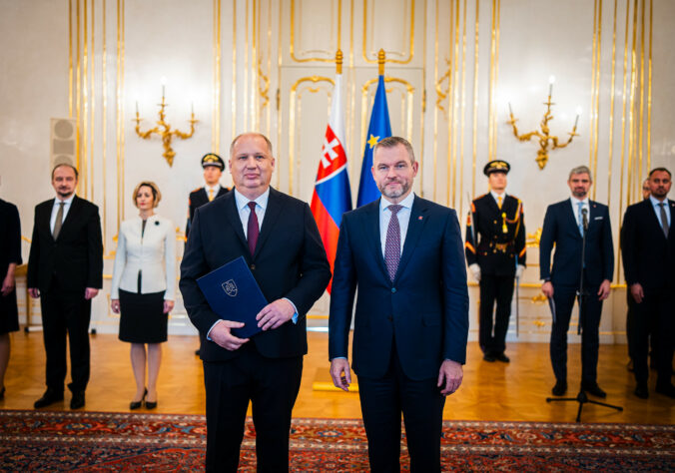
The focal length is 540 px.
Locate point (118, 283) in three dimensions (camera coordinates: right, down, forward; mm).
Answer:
(-1476, 319, 3619)

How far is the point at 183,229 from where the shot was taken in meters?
6.09

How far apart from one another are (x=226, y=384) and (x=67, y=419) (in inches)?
77.5

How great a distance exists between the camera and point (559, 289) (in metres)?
4.04

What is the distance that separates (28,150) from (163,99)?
172 cm

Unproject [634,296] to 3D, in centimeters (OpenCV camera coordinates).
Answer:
(227, 46, 411)

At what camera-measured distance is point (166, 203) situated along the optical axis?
6094mm

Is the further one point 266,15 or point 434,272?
point 266,15

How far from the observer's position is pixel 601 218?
13.1 feet

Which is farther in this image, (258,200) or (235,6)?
(235,6)

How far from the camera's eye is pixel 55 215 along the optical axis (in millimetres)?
3670

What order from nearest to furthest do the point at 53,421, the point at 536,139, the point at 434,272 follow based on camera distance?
the point at 434,272, the point at 53,421, the point at 536,139

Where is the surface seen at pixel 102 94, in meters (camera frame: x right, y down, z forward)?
(-2.65, -1.60, 6.05)

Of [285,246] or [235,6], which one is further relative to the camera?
[235,6]

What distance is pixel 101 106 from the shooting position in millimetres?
6059

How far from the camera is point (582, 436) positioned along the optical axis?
3.18 meters

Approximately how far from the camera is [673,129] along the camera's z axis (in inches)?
231

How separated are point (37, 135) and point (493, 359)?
18.0ft

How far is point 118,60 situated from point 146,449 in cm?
463

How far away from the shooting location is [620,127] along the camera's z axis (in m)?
5.87

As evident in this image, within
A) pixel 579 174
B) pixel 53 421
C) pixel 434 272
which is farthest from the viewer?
pixel 579 174

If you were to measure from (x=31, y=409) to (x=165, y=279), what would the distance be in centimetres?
118

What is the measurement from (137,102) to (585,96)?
16.3 feet
